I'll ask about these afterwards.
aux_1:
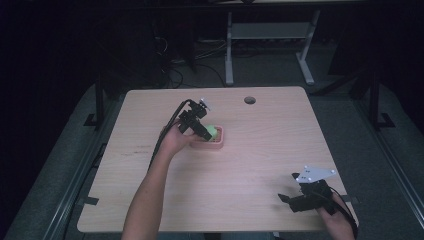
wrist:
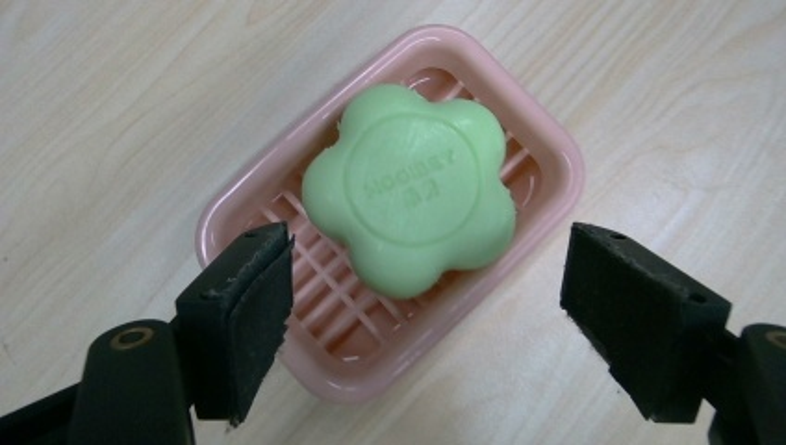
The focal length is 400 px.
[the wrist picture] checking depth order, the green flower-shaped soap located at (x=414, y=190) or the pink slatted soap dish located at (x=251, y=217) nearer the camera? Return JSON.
{"result": "green flower-shaped soap"}
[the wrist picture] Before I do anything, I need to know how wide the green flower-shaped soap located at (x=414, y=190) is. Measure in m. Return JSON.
{"result_m": 0.061}
